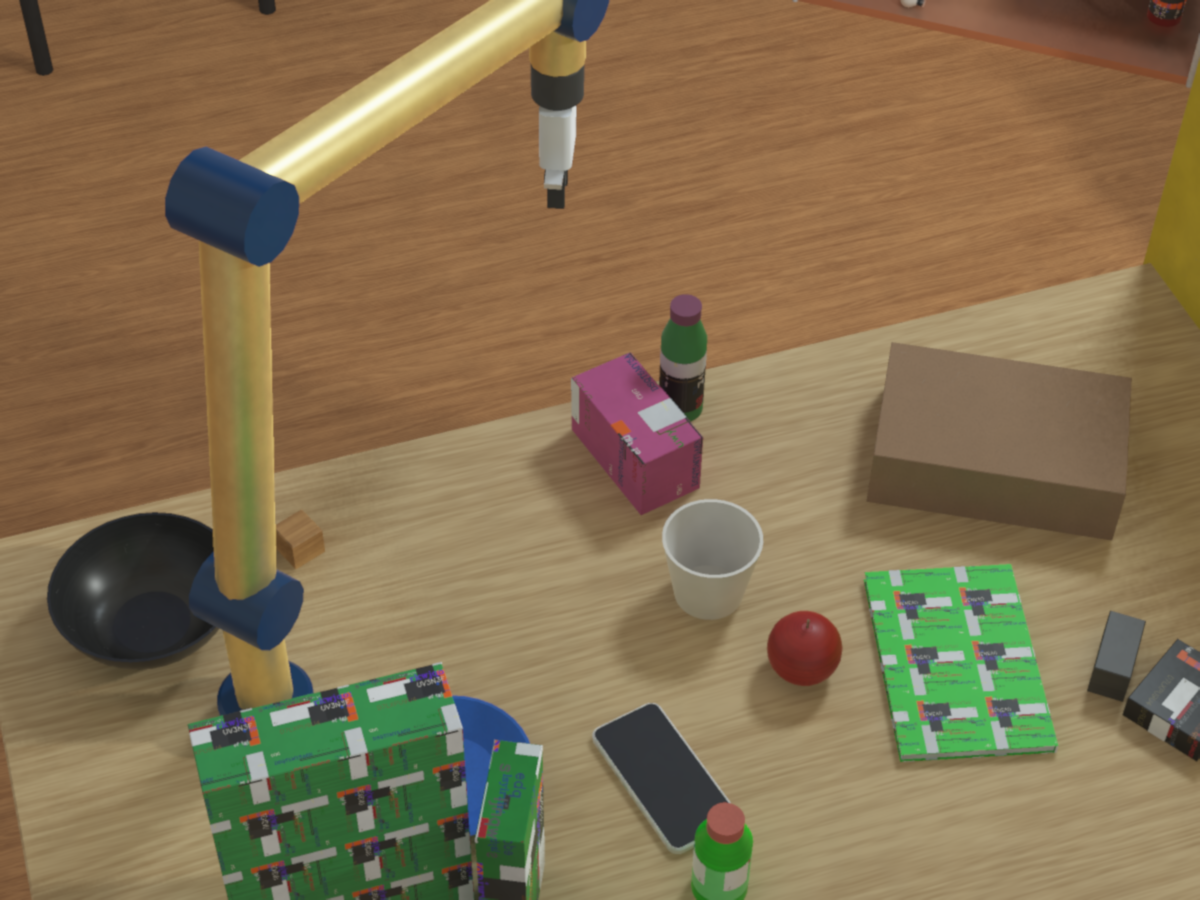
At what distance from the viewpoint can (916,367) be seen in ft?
6.772

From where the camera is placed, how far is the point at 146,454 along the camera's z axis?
2891 millimetres

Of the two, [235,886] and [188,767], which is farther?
[188,767]

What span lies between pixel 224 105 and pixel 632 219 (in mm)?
697

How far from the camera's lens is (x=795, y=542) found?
200.6 centimetres

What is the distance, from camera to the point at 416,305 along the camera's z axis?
10.125 feet

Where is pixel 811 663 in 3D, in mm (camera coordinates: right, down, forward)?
(184, 186, 1855)

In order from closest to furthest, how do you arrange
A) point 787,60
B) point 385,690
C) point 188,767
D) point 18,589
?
point 385,690, point 188,767, point 18,589, point 787,60

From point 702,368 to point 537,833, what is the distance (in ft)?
1.835

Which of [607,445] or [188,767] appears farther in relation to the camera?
[607,445]

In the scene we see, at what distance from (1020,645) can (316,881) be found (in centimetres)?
68.1

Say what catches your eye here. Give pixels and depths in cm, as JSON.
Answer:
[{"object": "phone", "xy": [659, 773], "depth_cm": 182.5}, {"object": "bottle", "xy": [722, 855], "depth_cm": 168.9}]

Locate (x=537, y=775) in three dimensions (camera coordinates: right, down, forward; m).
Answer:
(-0.048, 0.249, 1.628)

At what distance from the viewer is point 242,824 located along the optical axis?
1.533 m

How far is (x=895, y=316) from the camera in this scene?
308.0 cm

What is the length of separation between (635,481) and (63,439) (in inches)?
46.72

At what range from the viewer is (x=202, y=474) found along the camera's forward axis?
2.868m

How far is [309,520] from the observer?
197.5 centimetres
